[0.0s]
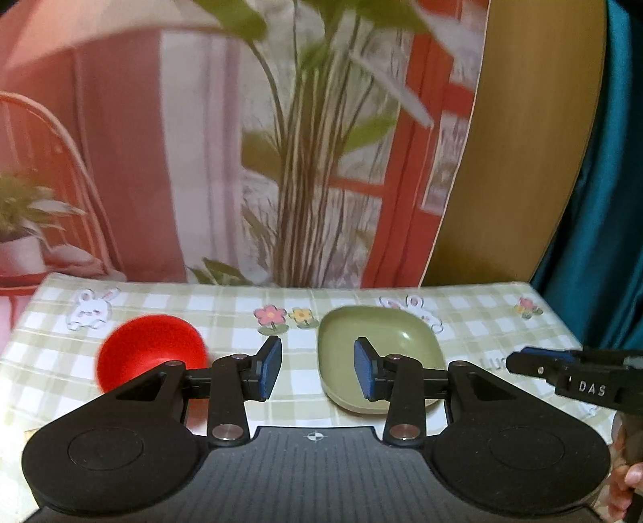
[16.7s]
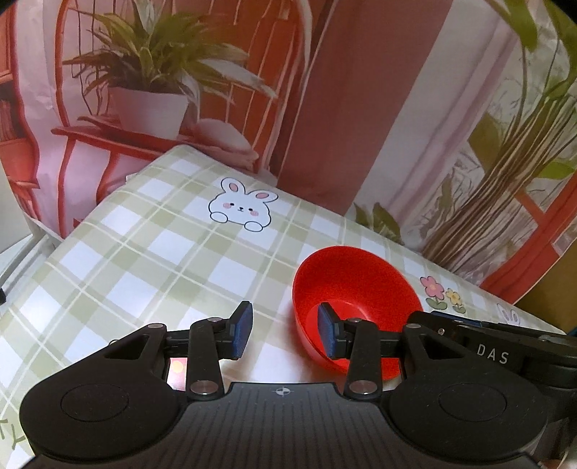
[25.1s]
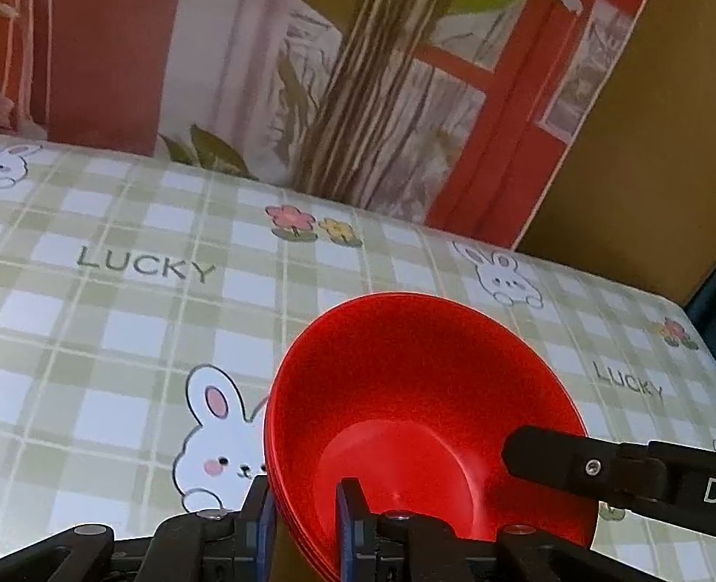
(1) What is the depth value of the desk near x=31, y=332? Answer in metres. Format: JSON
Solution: {"estimate_m": 0.280}
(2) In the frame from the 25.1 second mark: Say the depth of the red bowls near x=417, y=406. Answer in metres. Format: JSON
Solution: {"estimate_m": 0.212}
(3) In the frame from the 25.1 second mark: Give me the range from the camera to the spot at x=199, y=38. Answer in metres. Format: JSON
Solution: {"estimate_m": 0.437}
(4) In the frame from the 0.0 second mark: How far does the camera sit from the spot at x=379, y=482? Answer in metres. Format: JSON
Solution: {"estimate_m": 0.044}
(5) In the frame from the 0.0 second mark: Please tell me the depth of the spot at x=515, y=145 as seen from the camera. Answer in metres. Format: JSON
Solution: {"estimate_m": 0.395}
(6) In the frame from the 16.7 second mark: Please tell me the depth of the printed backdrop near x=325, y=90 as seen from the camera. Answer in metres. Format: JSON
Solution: {"estimate_m": 0.274}
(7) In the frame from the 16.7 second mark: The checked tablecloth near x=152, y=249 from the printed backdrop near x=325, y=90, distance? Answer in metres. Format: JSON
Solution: {"estimate_m": 0.253}
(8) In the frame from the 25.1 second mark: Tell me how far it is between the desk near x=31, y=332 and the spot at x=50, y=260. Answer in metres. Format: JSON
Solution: {"estimate_m": 0.067}
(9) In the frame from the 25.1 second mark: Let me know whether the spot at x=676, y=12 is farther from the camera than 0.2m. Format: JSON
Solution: {"estimate": true}
